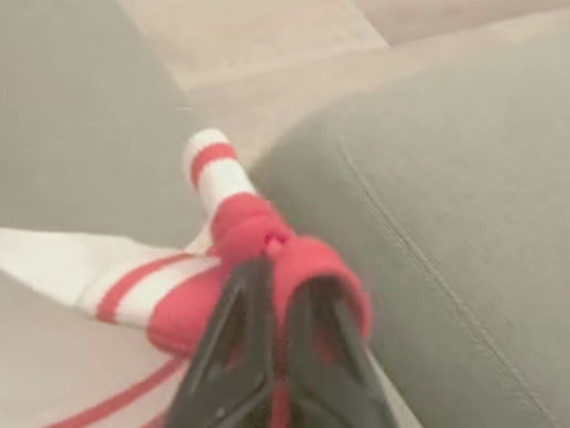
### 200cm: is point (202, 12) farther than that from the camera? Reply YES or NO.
NO

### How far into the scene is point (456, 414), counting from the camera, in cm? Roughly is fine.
Point (456, 414) sits about 50cm away.

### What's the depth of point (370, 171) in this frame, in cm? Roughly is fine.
Somewhere near 54cm.

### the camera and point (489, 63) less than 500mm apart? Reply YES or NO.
NO

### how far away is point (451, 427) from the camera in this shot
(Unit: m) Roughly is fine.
I'd say 0.50m.

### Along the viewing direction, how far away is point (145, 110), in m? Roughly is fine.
Depth: 0.45m.

